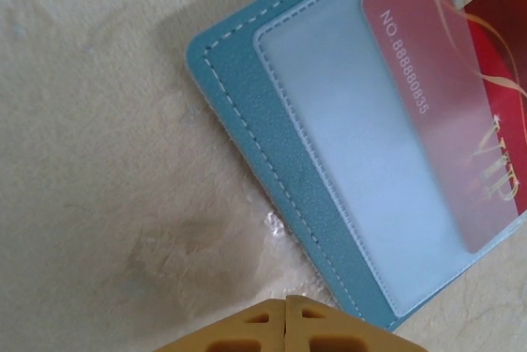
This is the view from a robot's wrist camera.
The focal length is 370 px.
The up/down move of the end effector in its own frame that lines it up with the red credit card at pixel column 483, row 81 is 53 mm up.
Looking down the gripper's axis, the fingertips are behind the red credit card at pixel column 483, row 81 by 29 mm.
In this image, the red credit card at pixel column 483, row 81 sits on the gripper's right.
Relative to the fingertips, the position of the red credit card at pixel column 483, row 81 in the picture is higher.
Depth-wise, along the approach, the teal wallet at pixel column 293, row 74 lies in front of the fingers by 14 mm.
